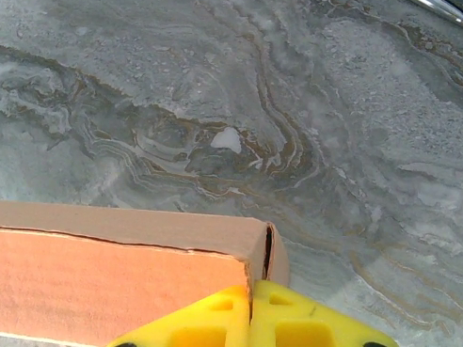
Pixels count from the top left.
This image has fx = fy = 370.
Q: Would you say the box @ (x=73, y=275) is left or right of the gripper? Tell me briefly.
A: That's left.
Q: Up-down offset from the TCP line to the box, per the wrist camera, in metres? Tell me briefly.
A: About 0.002 meters up.
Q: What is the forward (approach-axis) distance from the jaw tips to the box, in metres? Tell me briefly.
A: Looks like 0.008 meters.
